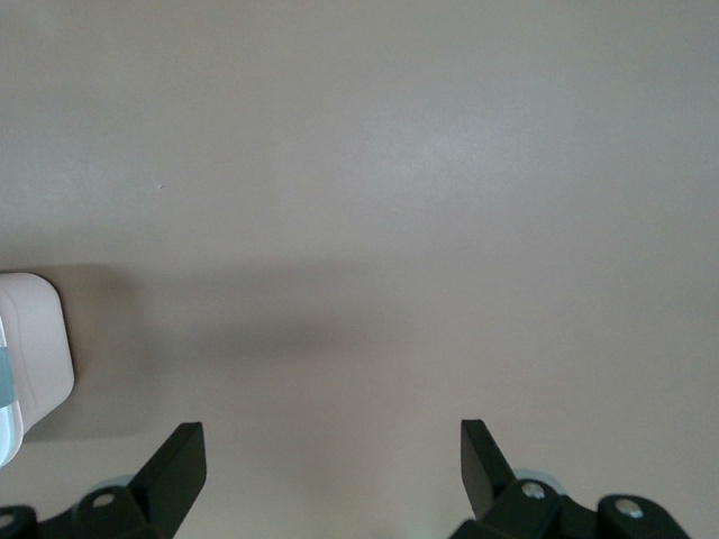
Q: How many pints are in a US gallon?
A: There are eight pints in a US gallon.
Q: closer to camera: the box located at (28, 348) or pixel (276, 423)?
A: The box located at (28, 348).
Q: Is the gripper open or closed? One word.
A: Open
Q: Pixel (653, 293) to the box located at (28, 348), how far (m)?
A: It comes to 0.798 m.
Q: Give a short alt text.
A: Black gripper above a plain pale surface
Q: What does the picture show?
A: A mostly bare, pale surface with a white, rounded object at the left edge and two black gripper fingers at the bottom.
